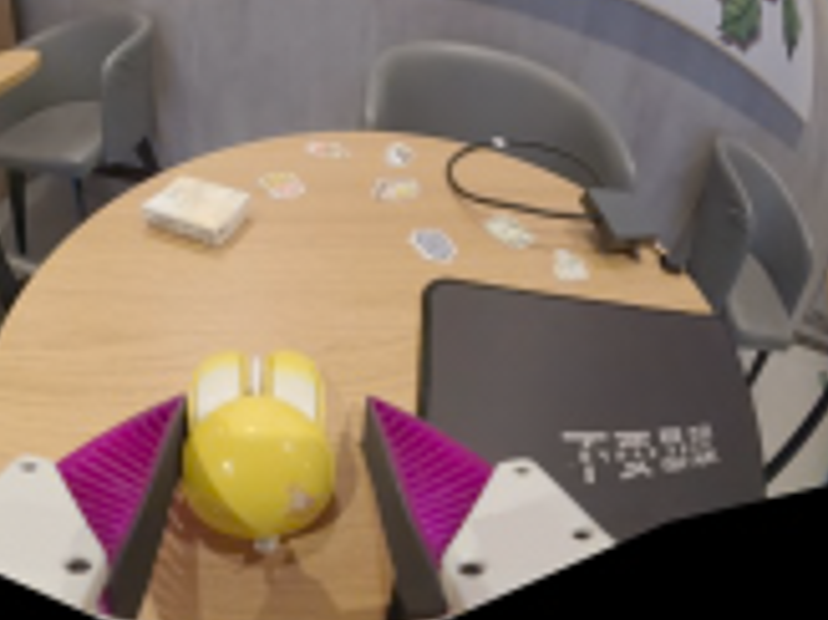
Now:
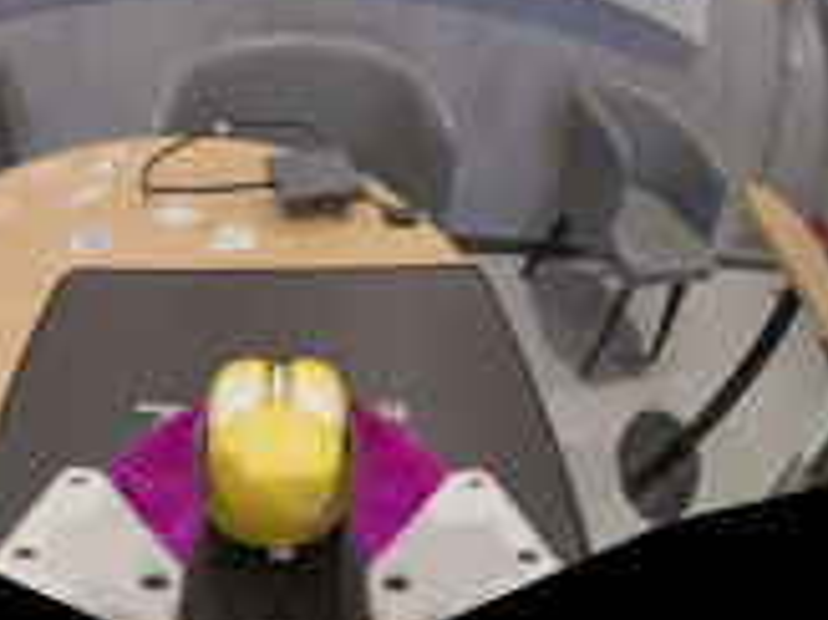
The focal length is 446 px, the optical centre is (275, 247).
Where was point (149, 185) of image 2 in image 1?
[468, 192]
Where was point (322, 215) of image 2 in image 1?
[623, 254]
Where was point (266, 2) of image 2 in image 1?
[451, 9]
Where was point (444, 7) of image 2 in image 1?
[613, 46]
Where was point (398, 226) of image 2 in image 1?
[669, 272]
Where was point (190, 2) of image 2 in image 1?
out of view
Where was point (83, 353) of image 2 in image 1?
[494, 379]
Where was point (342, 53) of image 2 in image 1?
[530, 75]
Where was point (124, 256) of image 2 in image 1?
[479, 271]
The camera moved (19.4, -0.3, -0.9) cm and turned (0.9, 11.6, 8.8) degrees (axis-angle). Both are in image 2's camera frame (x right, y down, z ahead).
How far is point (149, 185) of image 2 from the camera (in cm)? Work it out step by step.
Match in image 1: (468, 192)
Lens distortion: too large to triangulate
Estimated depth: about 40.1 cm
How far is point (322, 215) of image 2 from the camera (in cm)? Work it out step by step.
Match in image 1: (623, 254)
Lens distortion: too large to triangulate
Estimated depth: about 35.7 cm
